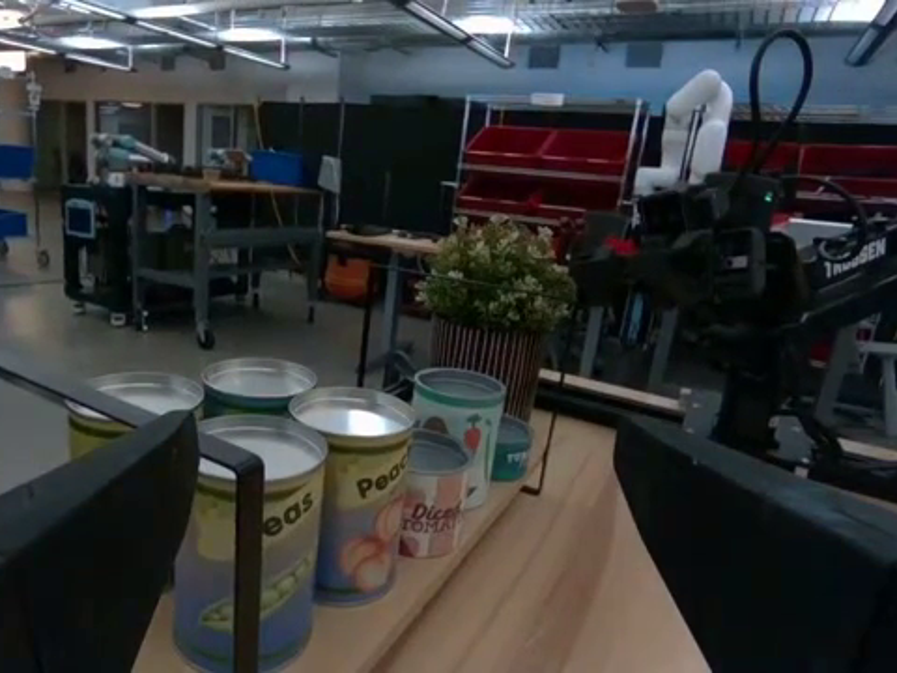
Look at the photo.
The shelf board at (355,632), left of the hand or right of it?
Left.
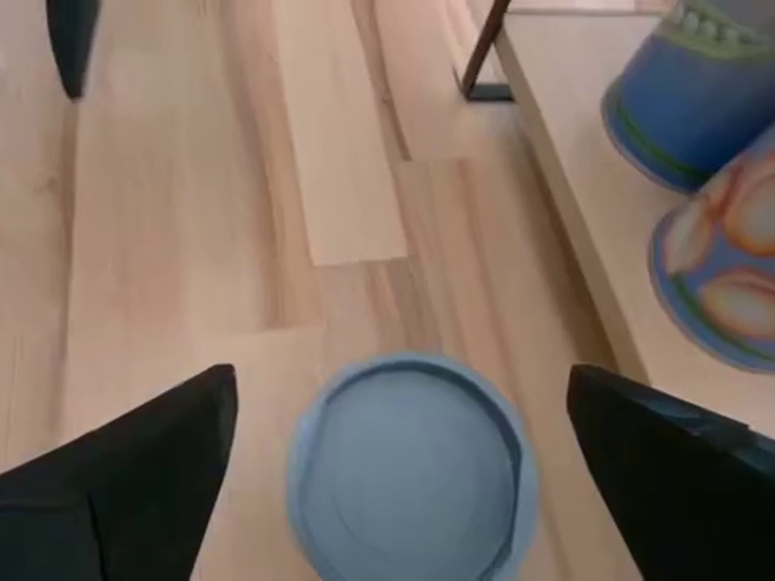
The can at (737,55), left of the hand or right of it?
Right.
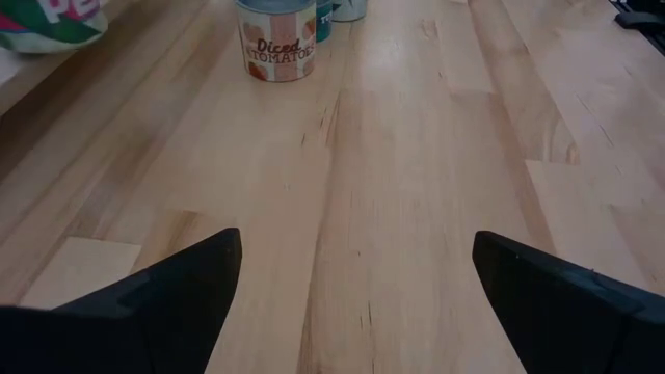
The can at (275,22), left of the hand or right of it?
Left.
